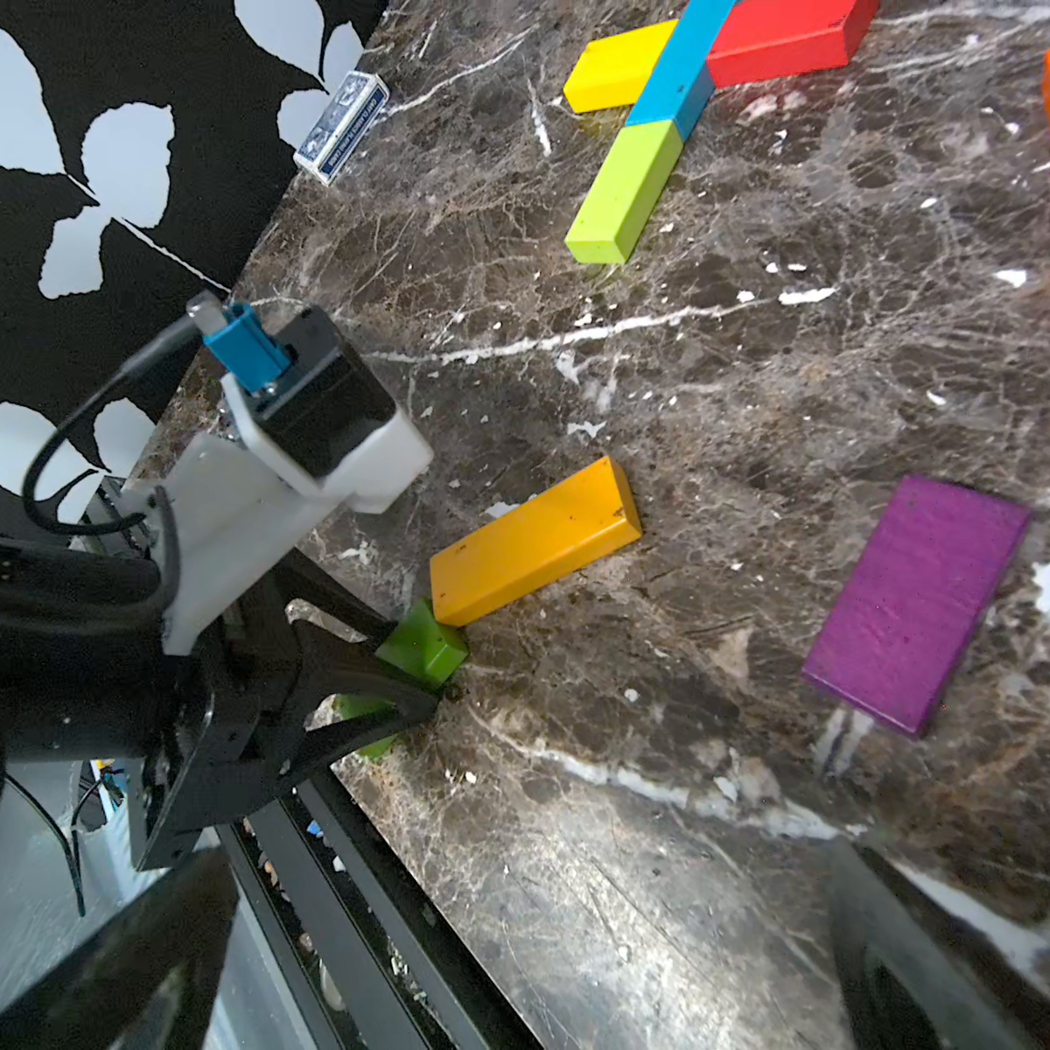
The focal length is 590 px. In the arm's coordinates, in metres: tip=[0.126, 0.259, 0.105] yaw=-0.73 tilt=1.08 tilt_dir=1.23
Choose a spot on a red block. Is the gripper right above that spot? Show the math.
Red block: at (781, 38)
Spot straight below the gripper: (720, 878)
Offset right in the image ≈ 0.078 m
Offset up in the image ≈ 0.285 m
Image right, in the arm's axes = (cos(yaw), sin(yaw)) = (cos(-0.73), sin(-0.73)) = (0.745, -0.667)
Image up, in the arm's axes = (-sin(yaw), cos(yaw)) = (0.667, 0.745)
Move = offset right * image right + offset up * image up = 0.078 * (0.745, -0.667) + 0.285 * (0.667, 0.745) = (0.248, 0.160) m
Target = tip + move = (0.126, 0.259) + (0.248, 0.160) = (0.374, 0.419) m
Distance to move = sqrt(0.248^2 + 0.160^2) = 0.295 m
Lined up (within 0.02 m)? 0.295 >= 0.02, so no
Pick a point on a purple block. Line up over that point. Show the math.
Purple block: at (909, 606)
Spot straight below the gripper: (720, 878)
Offset right in the image ≈ 0.062 m
Offset up in the image ≈ 0.057 m
Image right, in the arm's axes = (cos(yaw), sin(yaw)) = (cos(-0.73), sin(-0.73)) = (0.745, -0.667)
Image up, in the arm's axes = (-sin(yaw), cos(yaw)) = (0.667, 0.745)
Move = offset right * image right + offset up * image up = 0.062 * (0.745, -0.667) + 0.057 * (0.667, 0.745) = (0.084, 0.001) m
Target = tip + move = (0.126, 0.259) + (0.084, 0.001) = (0.210, 0.260) m
Distance to move = sqrt(0.084^2 + 0.001^2) = 0.084 m
Lined up before moving (within 0.02 m)? 0.084 >= 0.02, so no
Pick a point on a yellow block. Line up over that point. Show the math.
Yellow block: at (577, 522)
Spot straight below the gripper: (720, 878)
Offset right in the image ≈ -0.031 m
Offset up in the image ≈ 0.108 m
Image right, in the arm's axes = (cos(yaw), sin(yaw)) = (cos(-0.73), sin(-0.73)) = (0.745, -0.667)
Image up, in the arm's axes = (-sin(yaw), cos(yaw)) = (0.667, 0.745)
Move = offset right * image right + offset up * image up = -0.031 * (0.745, -0.667) + 0.108 * (0.667, 0.745) = (0.049, 0.101) m
Target = tip + move = (0.126, 0.259) + (0.049, 0.101) = (0.175, 0.360) m
Distance to move = sqrt(0.049^2 + 0.101^2) = 0.112 m
Lined up before moving (within 0.02 m)? 0.112 >= 0.02, so no
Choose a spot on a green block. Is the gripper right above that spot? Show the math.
Green block: at (647, 147)
Spot straight below the gripper: (720, 878)
Offset right in the image ≈ 0.017 m (measured parallel to the ground, though from here the point appears left of the landing spot)
Offset up in the image ≈ 0.274 m
Image right, in the arm's axes = (cos(yaw), sin(yaw)) = (cos(-0.73), sin(-0.73)) = (0.745, -0.667)
Image up, in the arm's axes = (-sin(yaw), cos(yaw)) = (0.667, 0.745)
Move = offset right * image right + offset up * image up = 0.017 * (0.745, -0.667) + 0.274 * (0.667, 0.745) = (0.195, 0.193) m
Target = tip + move = (0.126, 0.259) + (0.195, 0.193) = (0.321, 0.452) m
Distance to move = sqrt(0.195^2 + 0.193^2) = 0.274 m
Lined up (within 0.02 m)? 0.274 >= 0.02, so no
